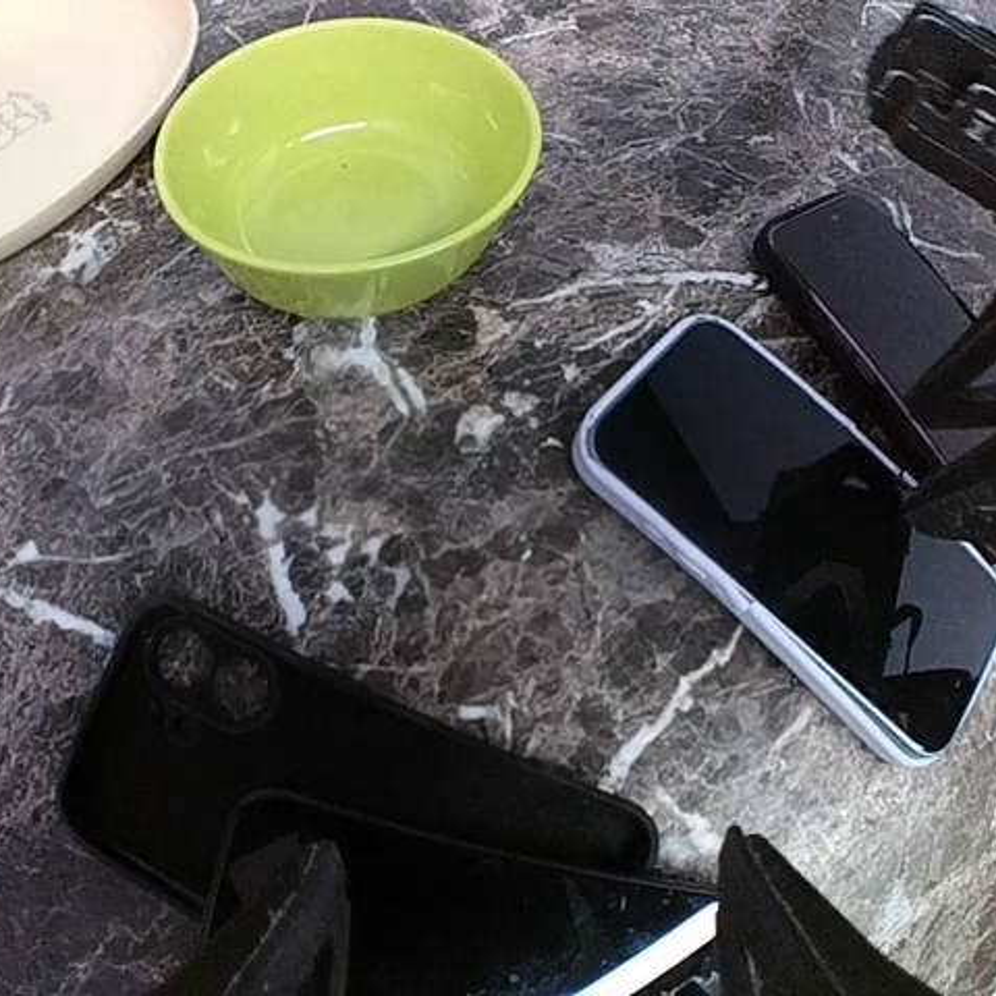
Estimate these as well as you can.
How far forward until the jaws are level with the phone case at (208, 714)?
about 2.8 inches
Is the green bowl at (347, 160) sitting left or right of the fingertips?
left
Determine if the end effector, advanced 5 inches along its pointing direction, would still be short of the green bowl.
yes
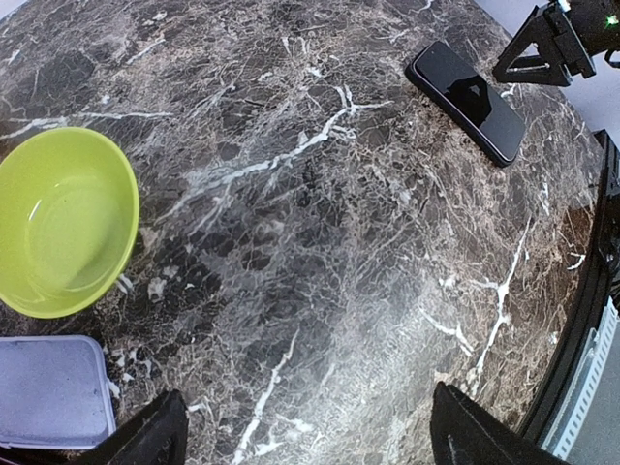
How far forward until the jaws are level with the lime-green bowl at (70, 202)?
about 4.6 inches
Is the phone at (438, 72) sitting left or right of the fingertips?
right
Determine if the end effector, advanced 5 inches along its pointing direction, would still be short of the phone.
yes
